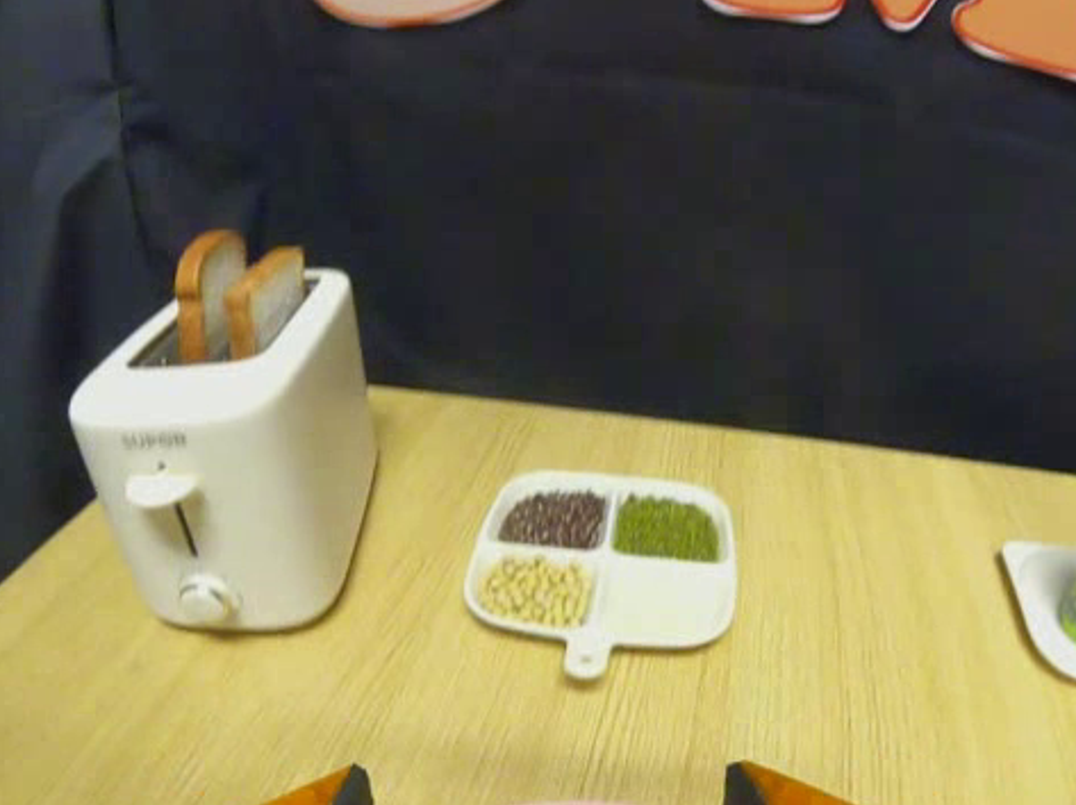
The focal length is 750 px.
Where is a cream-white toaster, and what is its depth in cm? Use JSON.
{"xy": [228, 485], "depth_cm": 32.3}
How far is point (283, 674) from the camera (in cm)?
37.1
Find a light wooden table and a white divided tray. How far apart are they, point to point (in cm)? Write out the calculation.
Light wooden table: pixel (874, 701), depth ≈ 35.8 cm
White divided tray: pixel (606, 565), depth ≈ 44.6 cm
Offset across the image ≈ 16.0 cm
Depth offset = 44.6 − 35.8 = 8.8 cm
Total distance = √(offset across the image² + depth offset²) = √(16.0² + 8.8²) = 18.3 cm
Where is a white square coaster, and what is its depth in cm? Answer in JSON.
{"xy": [1049, 596], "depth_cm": 41.3}
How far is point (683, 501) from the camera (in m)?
0.517
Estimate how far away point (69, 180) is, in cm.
60.3
